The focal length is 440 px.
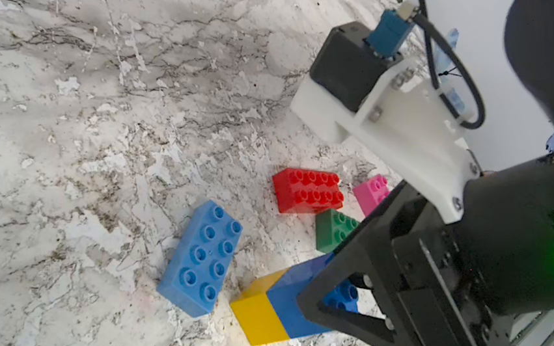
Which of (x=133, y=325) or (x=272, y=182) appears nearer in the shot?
(x=133, y=325)

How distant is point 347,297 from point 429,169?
0.292ft

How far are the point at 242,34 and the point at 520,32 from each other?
0.326 metres

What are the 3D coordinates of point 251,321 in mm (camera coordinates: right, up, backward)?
(-18, -91, -292)

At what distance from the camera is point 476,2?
749mm

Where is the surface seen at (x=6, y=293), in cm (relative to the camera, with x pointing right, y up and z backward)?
(-13.6, -5.6, -21.4)

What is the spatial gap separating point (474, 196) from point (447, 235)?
0.018 metres

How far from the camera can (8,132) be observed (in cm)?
23.8

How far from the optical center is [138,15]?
1.094ft

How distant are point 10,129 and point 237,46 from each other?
0.718 ft

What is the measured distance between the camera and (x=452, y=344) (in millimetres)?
171

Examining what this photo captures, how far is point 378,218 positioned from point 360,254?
16mm

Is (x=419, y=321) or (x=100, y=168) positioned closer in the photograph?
(x=419, y=321)

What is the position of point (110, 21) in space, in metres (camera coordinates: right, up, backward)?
(-0.124, 0.106, -0.313)

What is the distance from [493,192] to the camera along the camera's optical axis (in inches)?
6.82

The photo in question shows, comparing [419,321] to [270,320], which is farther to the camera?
[270,320]

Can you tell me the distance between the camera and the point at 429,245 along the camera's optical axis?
167 millimetres

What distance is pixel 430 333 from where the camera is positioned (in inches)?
6.86

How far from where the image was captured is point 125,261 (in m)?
0.262

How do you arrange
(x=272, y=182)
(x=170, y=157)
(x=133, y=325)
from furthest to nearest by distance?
(x=272, y=182) > (x=170, y=157) > (x=133, y=325)

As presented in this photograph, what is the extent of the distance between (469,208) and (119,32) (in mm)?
262

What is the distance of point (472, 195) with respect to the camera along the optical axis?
0.179 m

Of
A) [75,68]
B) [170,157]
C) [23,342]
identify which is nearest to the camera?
[23,342]
